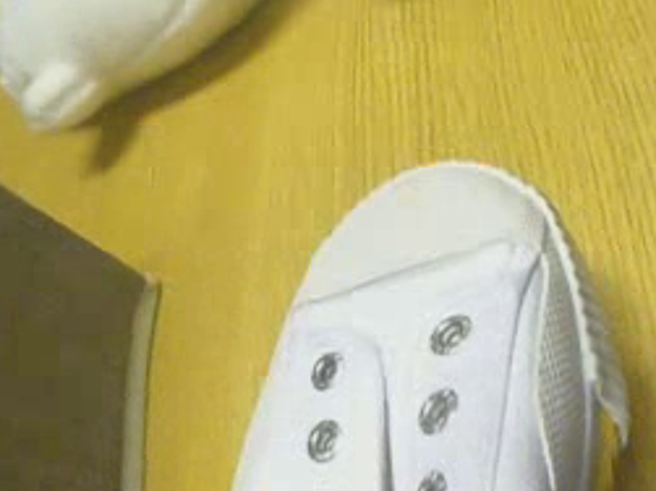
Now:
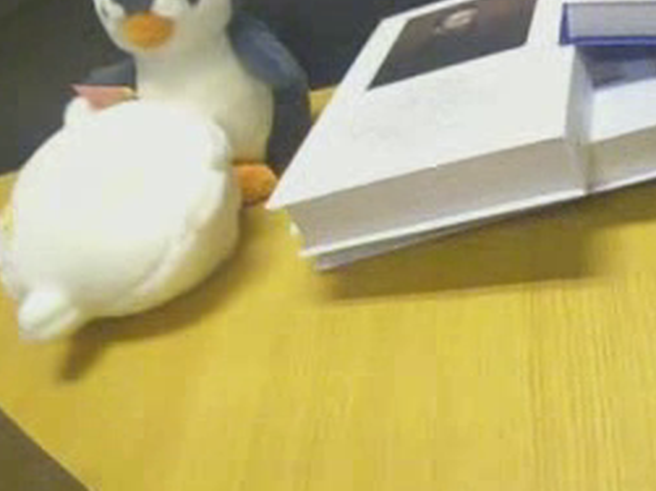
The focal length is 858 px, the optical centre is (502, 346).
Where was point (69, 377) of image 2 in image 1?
[101, 166]
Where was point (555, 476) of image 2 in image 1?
out of view
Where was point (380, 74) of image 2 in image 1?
out of view
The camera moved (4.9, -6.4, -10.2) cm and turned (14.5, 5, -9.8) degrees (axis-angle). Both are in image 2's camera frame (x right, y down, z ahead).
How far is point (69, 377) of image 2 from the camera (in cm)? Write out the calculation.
Match in image 1: (101, 166)
Lens distortion: too large to triangulate
Depth by eye ≈ 50.6 cm
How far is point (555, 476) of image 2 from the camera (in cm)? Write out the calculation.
Match in image 1: out of view, so can't triangulate
Depth by eye ≈ 37.1 cm
